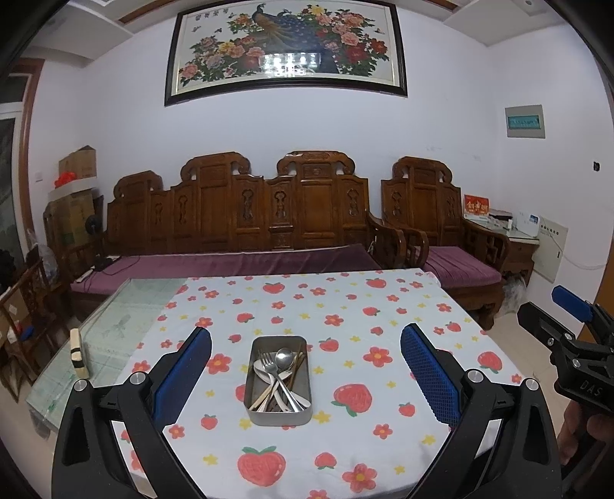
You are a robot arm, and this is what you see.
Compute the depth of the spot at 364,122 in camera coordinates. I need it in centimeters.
Estimated at 140.3 centimeters.

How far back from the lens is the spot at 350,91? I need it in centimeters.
131.7 centimeters.

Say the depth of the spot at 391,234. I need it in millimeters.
I'd say 1093 millimeters.

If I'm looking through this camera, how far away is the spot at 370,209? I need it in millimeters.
I'd say 1621 millimeters.

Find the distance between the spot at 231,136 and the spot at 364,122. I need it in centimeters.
93.0 centimeters or so.

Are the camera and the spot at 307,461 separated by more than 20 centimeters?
yes

